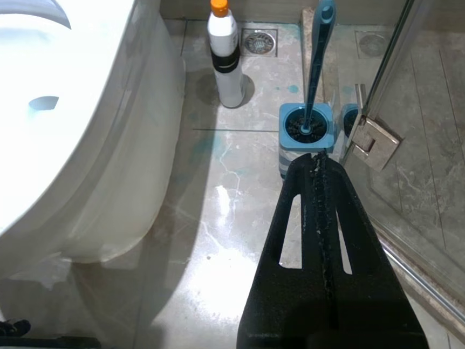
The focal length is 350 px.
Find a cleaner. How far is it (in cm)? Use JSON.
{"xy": [223, 31], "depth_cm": 64.2}
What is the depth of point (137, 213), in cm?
64.6
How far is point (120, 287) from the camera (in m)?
0.664
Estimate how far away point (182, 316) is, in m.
0.645
